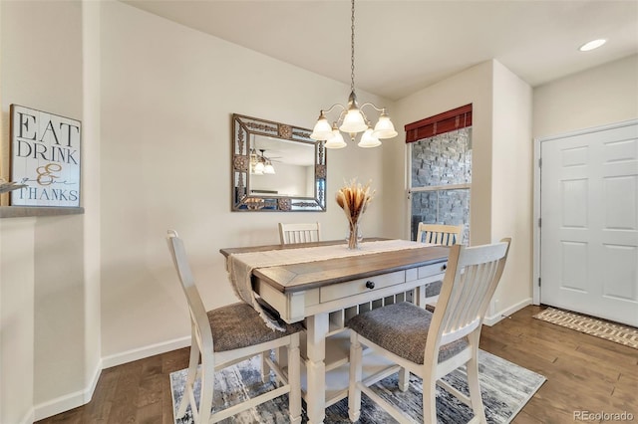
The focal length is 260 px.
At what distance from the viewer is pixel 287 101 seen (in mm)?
2707

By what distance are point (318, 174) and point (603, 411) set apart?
105 inches

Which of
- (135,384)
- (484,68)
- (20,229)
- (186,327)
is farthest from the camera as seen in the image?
(484,68)

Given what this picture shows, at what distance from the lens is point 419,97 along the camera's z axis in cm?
330

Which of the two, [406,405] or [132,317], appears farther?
[132,317]

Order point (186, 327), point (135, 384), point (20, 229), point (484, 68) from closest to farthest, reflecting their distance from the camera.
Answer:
point (20, 229) < point (135, 384) < point (186, 327) < point (484, 68)

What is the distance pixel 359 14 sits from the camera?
2.01m

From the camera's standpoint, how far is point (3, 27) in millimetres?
1277

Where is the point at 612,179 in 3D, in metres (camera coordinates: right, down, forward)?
(2.98, -0.33, 2.63)

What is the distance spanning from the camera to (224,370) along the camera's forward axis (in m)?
1.87

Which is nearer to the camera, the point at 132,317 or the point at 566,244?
the point at 132,317

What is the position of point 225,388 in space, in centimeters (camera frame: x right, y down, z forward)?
(-60, 114, 167)

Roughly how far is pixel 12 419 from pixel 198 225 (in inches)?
54.5

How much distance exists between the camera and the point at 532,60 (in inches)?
103

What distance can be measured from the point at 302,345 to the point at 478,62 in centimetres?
311

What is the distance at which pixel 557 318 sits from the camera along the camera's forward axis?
9.05ft

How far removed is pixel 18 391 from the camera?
4.16ft

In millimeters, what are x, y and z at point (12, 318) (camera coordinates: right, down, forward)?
(-1436, 502, 1214)

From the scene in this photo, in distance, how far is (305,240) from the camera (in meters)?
2.39

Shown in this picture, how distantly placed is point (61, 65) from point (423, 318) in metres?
2.45

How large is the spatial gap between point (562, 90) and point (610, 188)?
120cm

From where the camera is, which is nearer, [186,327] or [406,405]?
[406,405]

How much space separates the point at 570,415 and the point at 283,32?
329 cm
